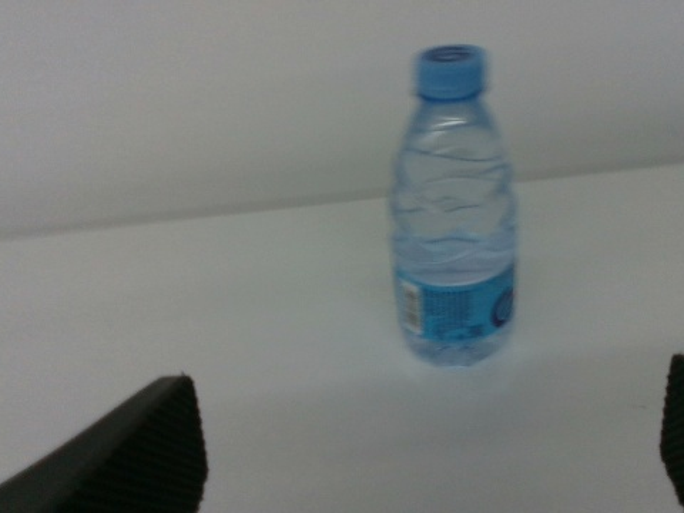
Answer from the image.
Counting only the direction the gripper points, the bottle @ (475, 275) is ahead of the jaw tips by 18.1 centimeters.
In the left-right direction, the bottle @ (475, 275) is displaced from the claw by 2.5 centimeters right.
